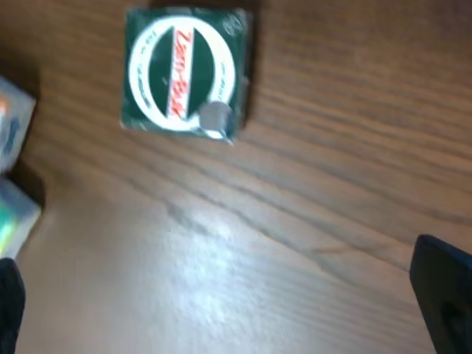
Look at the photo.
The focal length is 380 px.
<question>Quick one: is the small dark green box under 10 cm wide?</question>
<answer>yes</answer>
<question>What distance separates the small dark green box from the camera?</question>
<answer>~18.6 cm</answer>
